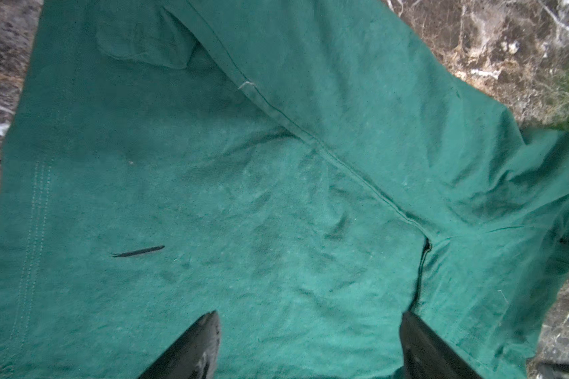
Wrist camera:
Check whether the cloth at (286,151) sits less than 0.07 m away from the jaw tips. Write 1 for yes and 0 for no.

0

